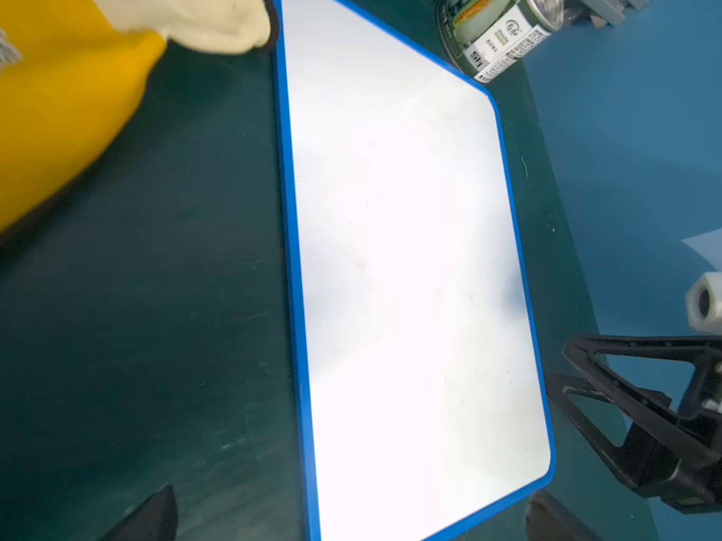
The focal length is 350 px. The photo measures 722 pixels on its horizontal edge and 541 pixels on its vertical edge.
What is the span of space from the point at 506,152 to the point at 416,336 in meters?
0.193

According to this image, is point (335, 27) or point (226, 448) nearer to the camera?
point (226, 448)

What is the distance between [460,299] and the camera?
9.17 inches

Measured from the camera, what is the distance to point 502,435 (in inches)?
9.00

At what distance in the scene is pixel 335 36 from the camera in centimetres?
21.3

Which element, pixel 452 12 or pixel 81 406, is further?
pixel 452 12

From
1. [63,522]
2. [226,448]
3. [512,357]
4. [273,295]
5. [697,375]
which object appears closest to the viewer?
[63,522]

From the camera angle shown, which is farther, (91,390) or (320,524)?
(320,524)

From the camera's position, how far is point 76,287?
11.5cm

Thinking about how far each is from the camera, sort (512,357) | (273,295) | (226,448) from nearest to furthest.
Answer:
(226,448), (273,295), (512,357)

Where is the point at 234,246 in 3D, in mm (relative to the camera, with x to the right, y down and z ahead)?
(-54, -9, 151)

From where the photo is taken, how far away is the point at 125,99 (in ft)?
0.397

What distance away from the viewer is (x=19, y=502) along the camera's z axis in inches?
3.78

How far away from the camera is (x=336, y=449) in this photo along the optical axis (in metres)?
0.158

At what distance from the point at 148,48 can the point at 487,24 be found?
9.43 inches

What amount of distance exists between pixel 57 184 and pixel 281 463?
12.3 cm

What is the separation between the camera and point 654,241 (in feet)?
1.156

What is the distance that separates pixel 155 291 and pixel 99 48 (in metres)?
0.077

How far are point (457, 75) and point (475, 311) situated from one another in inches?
6.87

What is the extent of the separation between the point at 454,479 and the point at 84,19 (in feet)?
0.821

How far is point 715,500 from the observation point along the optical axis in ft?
0.566

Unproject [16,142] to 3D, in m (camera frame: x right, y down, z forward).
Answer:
(-0.099, -0.034, 0.100)

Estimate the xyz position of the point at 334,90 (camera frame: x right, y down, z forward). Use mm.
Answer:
(-15, -94, 204)
